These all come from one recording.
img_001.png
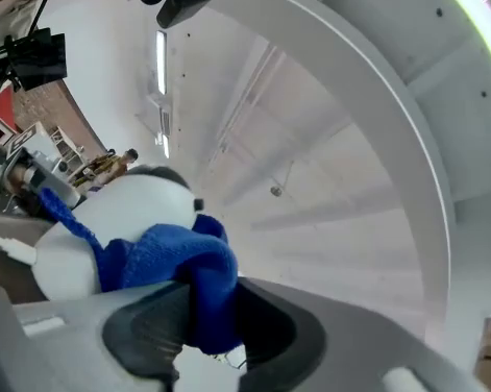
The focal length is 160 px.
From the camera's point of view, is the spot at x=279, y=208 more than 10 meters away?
no
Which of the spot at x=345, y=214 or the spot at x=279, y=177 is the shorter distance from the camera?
the spot at x=345, y=214
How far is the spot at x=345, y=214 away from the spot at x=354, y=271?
about 1.90 meters
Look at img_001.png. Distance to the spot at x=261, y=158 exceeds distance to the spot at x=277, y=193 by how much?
about 0.75 meters
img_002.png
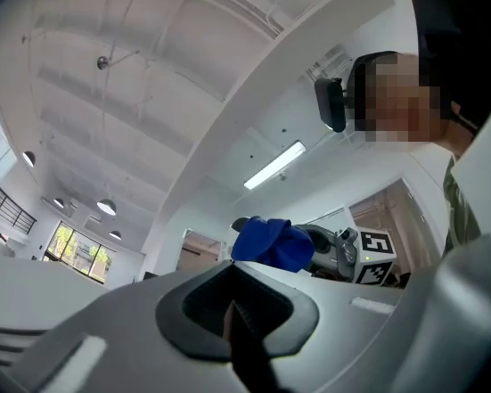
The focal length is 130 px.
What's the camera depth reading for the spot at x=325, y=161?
about 2.53 meters
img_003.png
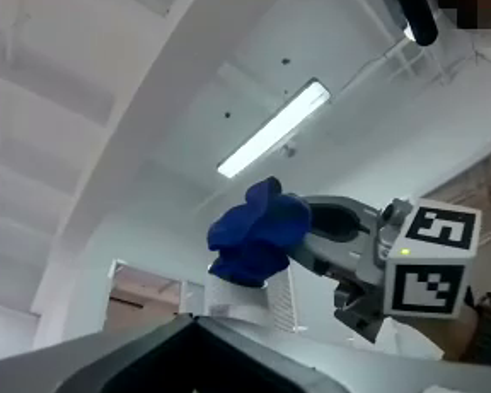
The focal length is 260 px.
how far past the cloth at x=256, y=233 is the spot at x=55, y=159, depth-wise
about 2.63 meters
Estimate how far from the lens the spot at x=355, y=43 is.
about 2.26 meters
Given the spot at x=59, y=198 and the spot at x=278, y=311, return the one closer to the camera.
the spot at x=278, y=311
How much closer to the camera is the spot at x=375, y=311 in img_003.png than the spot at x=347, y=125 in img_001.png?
1.68 meters
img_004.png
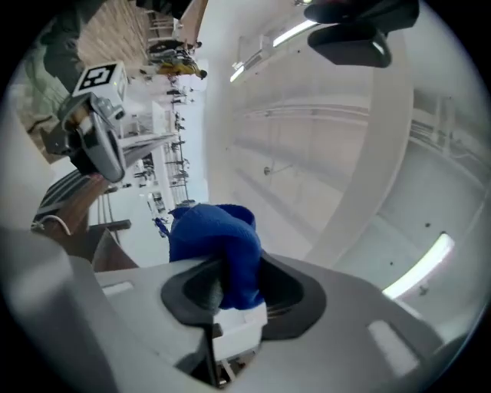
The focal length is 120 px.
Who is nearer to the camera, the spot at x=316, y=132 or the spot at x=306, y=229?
the spot at x=316, y=132
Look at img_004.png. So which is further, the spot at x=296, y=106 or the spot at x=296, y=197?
the spot at x=296, y=197
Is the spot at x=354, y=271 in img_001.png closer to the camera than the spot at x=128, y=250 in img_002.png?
yes
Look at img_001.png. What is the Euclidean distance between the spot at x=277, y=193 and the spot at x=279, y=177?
about 0.90 meters
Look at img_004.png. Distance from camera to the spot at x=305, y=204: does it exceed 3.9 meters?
no
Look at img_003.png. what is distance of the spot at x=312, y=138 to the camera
about 3.13 meters
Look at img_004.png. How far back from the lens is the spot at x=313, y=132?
about 2.01 meters
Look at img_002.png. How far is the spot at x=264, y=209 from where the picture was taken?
about 3.26 meters
